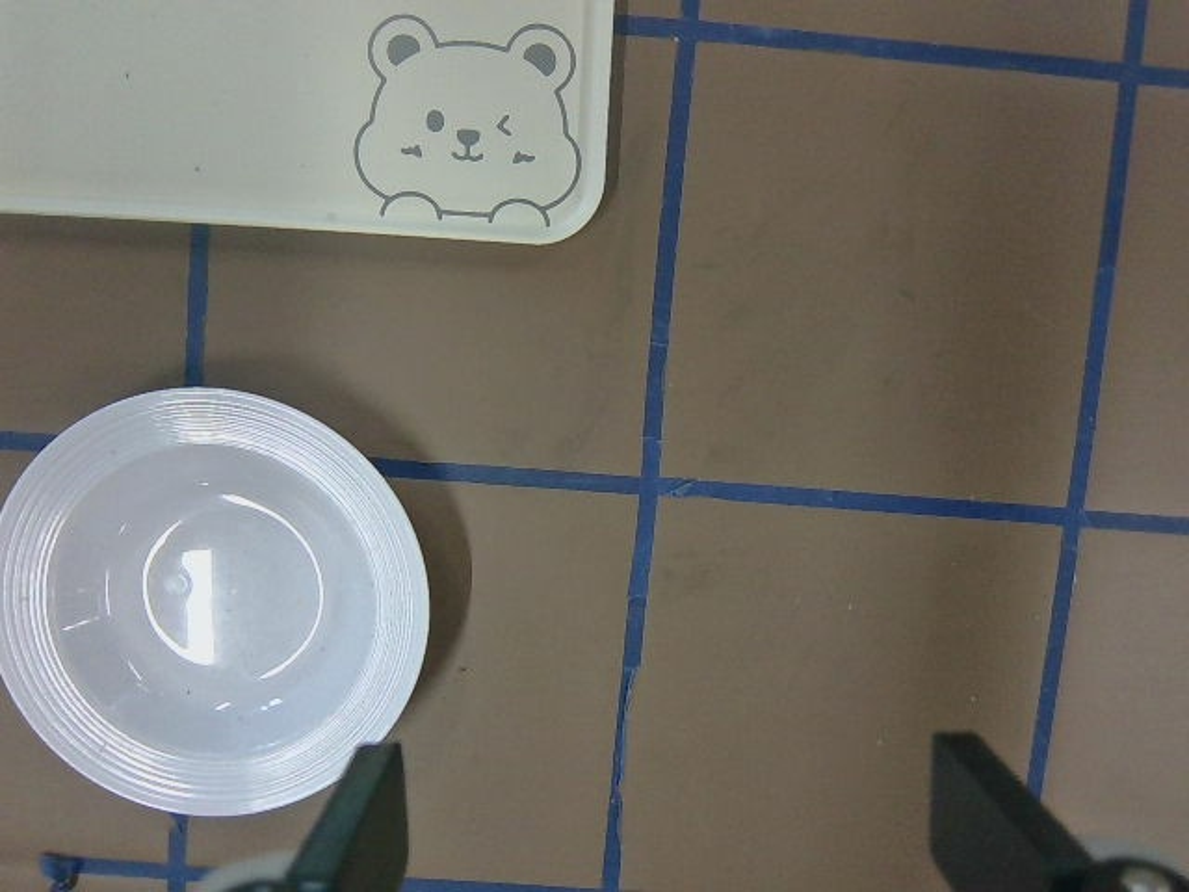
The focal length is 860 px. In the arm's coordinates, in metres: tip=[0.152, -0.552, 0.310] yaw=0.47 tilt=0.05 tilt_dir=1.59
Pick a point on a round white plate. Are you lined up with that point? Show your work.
Round white plate: pixel (195, 599)
Spot straight below the gripper: (609, 527)
Offset right in the picture ≈ -0.224 m
Offset up in the picture ≈ -0.035 m
Picture right, in the arm's axes = (cos(yaw), sin(yaw)) = (cos(0.47), sin(0.47)) = (0.892, 0.453)
Picture up, in the arm's axes = (-sin(yaw), cos(yaw)) = (-0.453, 0.892)
Move = offset right × picture right + offset up × picture up = -0.224 × (0.892, 0.453) + (-0.035) × (-0.453, 0.892) = (-0.184, -0.133) m
Target = tip + move = (0.152, -0.552) + (-0.184, -0.133) = (-0.032, -0.685) m
Length of the move = √((-0.184)² + (-0.133)²) = 0.227 m
Lined up (within 0.02 m)? 0.227 ≥ 0.02, so no
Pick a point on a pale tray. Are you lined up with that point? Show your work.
Pale tray: pixel (225, 114)
Spot straight below the gripper: (609, 527)
Offset right in the picture ≈ -0.195 m
Offset up in the picture ≈ 0.219 m
Picture right, in the arm's axes = (cos(yaw), sin(yaw)) = (cos(0.47), sin(0.47)) = (0.892, 0.453)
Picture up, in the arm's axes = (-sin(yaw), cos(yaw)) = (-0.453, 0.892)
Move = offset right × picture right + offset up × picture up = -0.195 × (0.892, 0.453) + 0.219 × (-0.453, 0.892) = (-0.273, 0.107) m
Target = tip + move = (0.152, -0.552) + (-0.273, 0.107) = (-0.121, -0.445) m
Length of the move = √((-0.273)² + 0.107²) = 0.293 m
Lined up (within 0.02 m)? 0.293 ≥ 0.02, so no
